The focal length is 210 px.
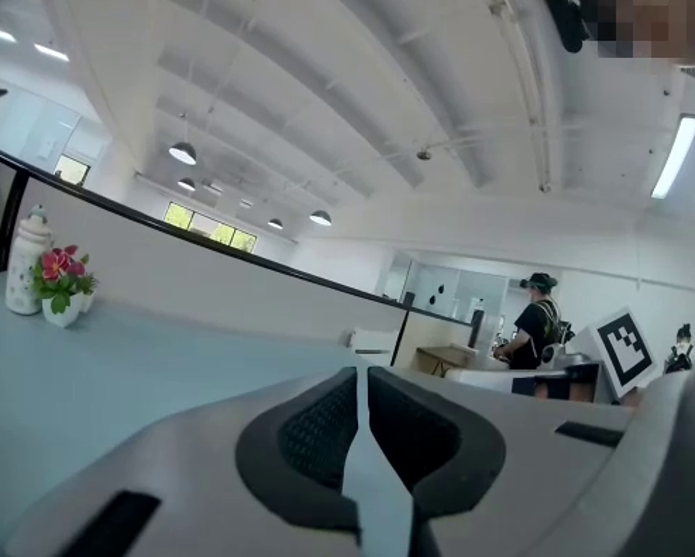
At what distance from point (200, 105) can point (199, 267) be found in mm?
4398

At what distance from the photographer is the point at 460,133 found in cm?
239.3

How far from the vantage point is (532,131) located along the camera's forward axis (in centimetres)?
160.6

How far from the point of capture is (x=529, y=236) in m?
2.563

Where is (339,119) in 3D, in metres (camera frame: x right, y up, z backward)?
(-0.162, 2.618, -2.970)

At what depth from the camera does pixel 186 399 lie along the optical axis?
289 mm

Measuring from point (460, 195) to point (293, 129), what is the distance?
3.446 metres

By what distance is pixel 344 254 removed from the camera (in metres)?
5.478

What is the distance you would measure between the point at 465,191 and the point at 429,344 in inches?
127.62

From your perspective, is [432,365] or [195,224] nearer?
[432,365]

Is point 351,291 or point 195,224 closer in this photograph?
point 351,291

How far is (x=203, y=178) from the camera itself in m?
4.793

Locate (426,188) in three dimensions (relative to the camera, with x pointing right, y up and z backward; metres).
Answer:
(1.643, 1.877, -4.033)

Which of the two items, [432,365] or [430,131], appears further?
[430,131]

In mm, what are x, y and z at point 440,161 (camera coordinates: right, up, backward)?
(1608, 2022, -3180)

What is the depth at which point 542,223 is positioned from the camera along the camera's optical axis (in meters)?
2.437

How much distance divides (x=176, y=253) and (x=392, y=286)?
16.489ft

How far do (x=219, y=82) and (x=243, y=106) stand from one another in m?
0.603

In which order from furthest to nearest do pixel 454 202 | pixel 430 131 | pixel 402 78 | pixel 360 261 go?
pixel 360 261 > pixel 454 202 > pixel 430 131 > pixel 402 78

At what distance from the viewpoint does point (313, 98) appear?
2.611 m

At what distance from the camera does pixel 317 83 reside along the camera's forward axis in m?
2.348

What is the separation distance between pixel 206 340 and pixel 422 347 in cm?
140.9

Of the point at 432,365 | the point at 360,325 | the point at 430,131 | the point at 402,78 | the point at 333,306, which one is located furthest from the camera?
the point at 430,131
